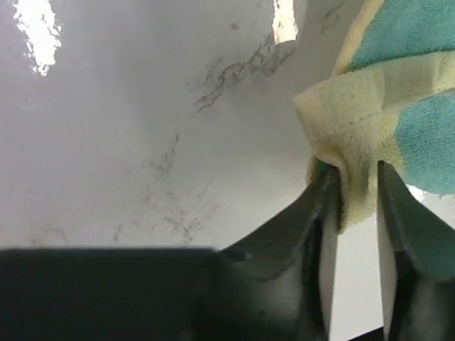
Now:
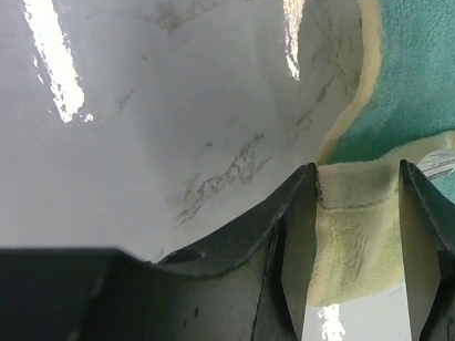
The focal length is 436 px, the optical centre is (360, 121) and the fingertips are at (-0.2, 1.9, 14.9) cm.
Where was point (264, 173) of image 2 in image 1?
[286, 66]
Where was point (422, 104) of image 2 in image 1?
out of view
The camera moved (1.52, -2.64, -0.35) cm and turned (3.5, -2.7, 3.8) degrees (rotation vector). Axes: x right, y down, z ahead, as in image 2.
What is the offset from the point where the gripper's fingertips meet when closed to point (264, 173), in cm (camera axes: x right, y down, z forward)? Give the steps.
Same point in image 1: (286, 66)
Lens distortion: small
Without the rotation = (286, 66) rotated by (-3.5, 2.7, -3.8) degrees = (305, 97)
Shift in y = 97 - 173 = -76 px
Pixels from centre = 97 - 121 = -24 px
Depth = (focal length * move down - pixels from centre * move ahead) / shift = (436 * (-2.64) - (-24) * (-0.35)) / (-76) = (-1151.04 - 8.4) / (-76) = -1159.44 / (-76) = 15.3 cm
Right of the camera = (x - centre x) * depth / focal length = (264 - 360) * 15.3 / 436 = -3.4 cm
Down from the camera = (y - centre y) * depth / focal length = (173 - 121) * 15.3 / 436 = 1.8 cm
From the fingertips = (right, down, depth) - fingertips = (-3.4, 1.8, 15.3) - (-0.2, 1.9, 14.9) = (-3.2, -0.1, 0.4) cm
Between the fingers? maybe
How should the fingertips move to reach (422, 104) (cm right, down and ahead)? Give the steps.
Same point in image 1: out of view, so can't triangulate
Estimated depth: about 15.5 cm
Right of the camera = (x - centre x) * depth / focal length = (422 - 360) * 15.5 / 436 = 2.2 cm
Down from the camera = (y - centre y) * depth / focal length = (104 - 121) * 15.5 / 436 = -0.6 cm
From the fingertips = (right, down, depth) - fingertips = (2.2, -0.6, 15.5) - (-0.2, 1.9, 14.9) = (2.4, -2.5, 0.6) cm
Between the fingers? no
